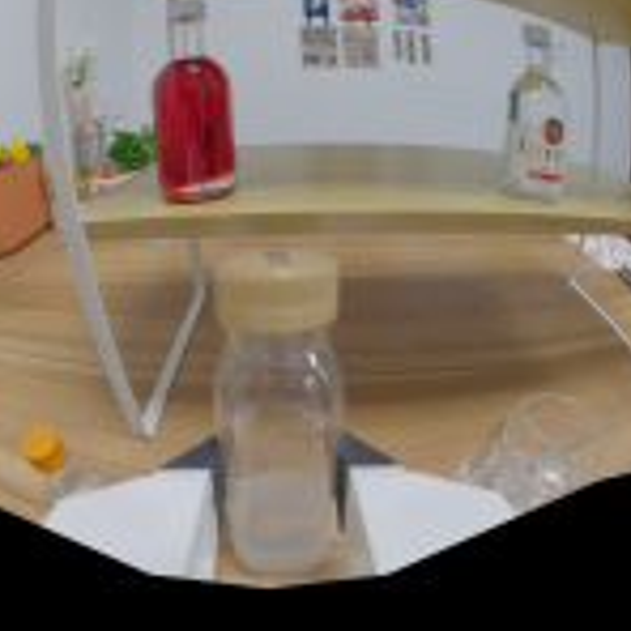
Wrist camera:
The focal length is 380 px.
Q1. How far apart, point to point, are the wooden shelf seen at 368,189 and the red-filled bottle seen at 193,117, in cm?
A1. approximately 9.2 cm

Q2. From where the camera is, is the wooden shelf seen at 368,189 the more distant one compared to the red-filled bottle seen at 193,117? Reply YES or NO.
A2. YES

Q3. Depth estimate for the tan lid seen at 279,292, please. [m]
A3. approximately 0.089 m

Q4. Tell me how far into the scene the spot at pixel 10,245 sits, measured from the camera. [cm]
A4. approximately 46.9 cm

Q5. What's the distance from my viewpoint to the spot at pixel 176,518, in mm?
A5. approximately 74 mm

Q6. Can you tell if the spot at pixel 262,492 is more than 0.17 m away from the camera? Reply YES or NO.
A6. NO

